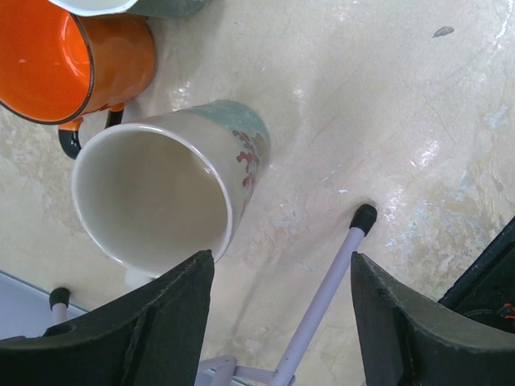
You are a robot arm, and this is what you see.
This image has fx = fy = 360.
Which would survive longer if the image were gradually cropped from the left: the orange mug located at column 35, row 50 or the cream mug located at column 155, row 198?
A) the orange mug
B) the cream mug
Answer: B
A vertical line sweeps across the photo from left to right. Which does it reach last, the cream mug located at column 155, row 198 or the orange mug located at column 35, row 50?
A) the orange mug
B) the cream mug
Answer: B
